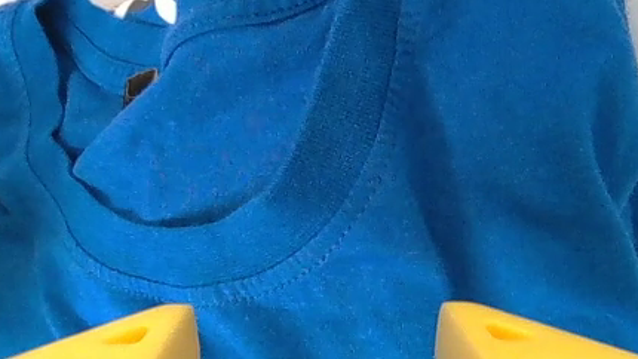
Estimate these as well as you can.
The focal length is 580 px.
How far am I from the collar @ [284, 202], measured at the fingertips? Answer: 0.04 m
